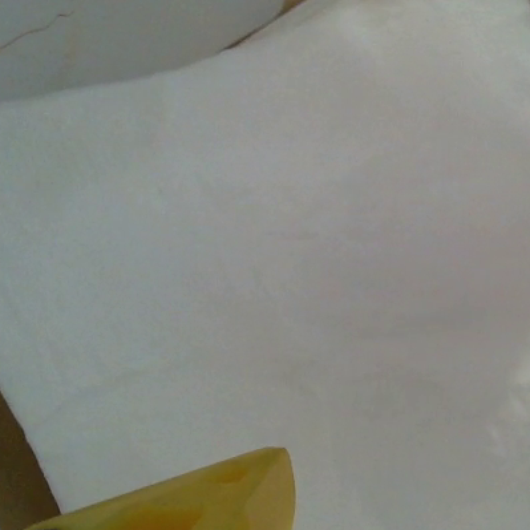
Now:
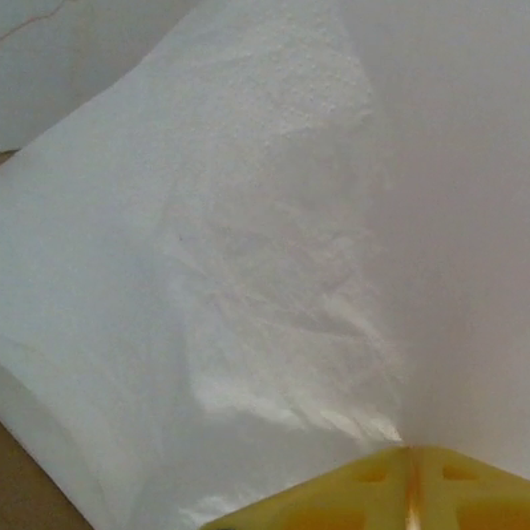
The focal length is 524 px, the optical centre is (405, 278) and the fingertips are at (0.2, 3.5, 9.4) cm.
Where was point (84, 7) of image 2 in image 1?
[74, 21]
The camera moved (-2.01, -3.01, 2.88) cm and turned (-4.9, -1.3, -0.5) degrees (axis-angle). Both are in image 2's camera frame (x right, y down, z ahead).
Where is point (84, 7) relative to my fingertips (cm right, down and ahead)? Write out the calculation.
Same point in image 1: (74, 21)
Lens distortion: small
Corrected for the turn = (74, 21) rotated by (4.9, 1.3, 0.5) degrees = (78, -36)
Parallax in y = -36 − 7 = -43 px
Pixels from centre = -36 − 278 = -314 px
Depth = (focal length × move down − pixels from centre × move ahead) ÷ parallax = (524 × (-3.01) − (-314) × 2.88) ÷ (-43) = (-1577.24 − (-904.32)) ÷ (-43) = -672.92 ÷ (-43) = 15.6 cm
Right of the camera ≈ -9.7 cm
Down from the camera ≈ -8.1 cm
Offset = (right, down, depth) − fingertips = (-9.7, -8.1, 15.6) − (0.2, 3.5, 9.4) = (-9.9, -11.6, 6.2) cm
Between the fingers? no
